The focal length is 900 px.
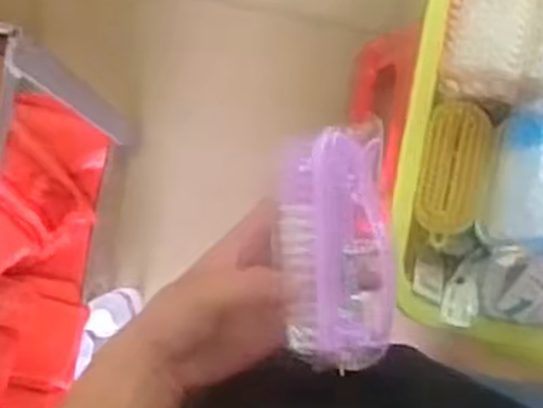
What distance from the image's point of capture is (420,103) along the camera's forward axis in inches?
33.03

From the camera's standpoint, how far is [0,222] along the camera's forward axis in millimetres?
1318

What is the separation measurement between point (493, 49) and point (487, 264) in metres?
0.196

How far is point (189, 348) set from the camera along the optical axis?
0.564 metres

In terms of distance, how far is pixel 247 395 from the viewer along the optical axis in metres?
0.582

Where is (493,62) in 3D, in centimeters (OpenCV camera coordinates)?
(19.2, -12.1, 76.9)

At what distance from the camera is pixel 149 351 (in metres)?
0.558

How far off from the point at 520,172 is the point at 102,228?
2.938 ft

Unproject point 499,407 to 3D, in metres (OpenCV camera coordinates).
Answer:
(0.167, 0.148, 0.641)

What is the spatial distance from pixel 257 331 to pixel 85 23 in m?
1.280

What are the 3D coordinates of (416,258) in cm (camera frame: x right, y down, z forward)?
(14.0, 5.3, 85.5)

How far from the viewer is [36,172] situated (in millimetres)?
1323

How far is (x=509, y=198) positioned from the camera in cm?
75.2

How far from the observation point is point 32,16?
5.678 feet

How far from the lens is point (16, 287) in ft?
4.335
